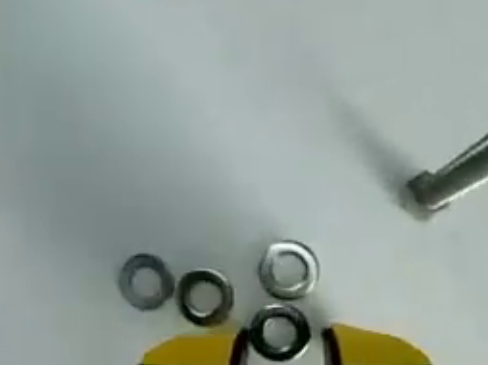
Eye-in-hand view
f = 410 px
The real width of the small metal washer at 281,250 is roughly nineteen millimetres.
